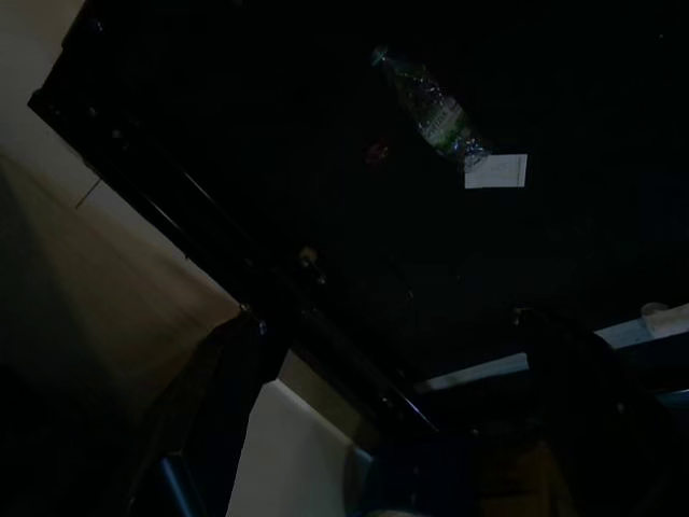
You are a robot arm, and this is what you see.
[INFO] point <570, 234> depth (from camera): 646 mm
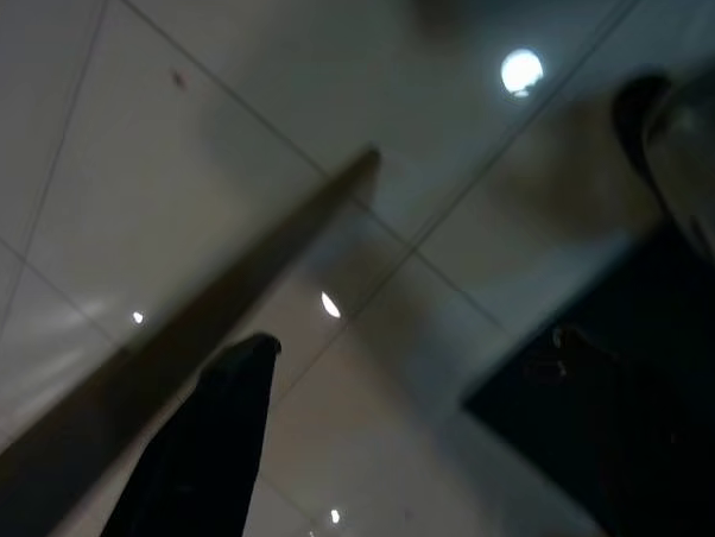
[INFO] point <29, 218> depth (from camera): 910 mm
